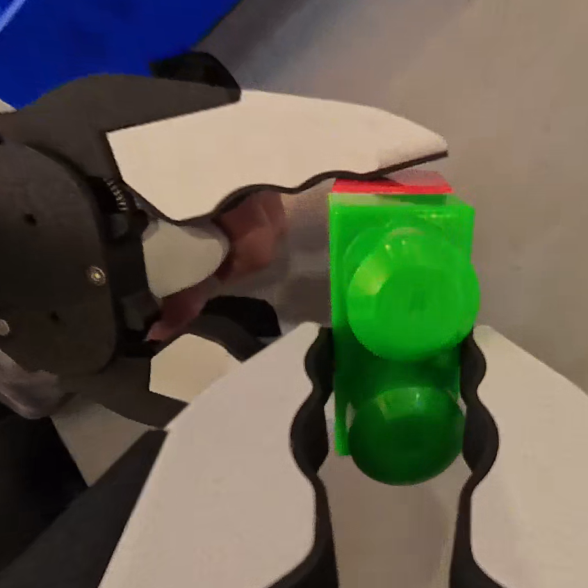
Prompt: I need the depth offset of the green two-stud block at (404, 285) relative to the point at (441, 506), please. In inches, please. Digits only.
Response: -7.1

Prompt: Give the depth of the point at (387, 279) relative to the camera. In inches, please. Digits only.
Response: 4.2

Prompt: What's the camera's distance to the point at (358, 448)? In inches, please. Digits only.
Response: 4.7

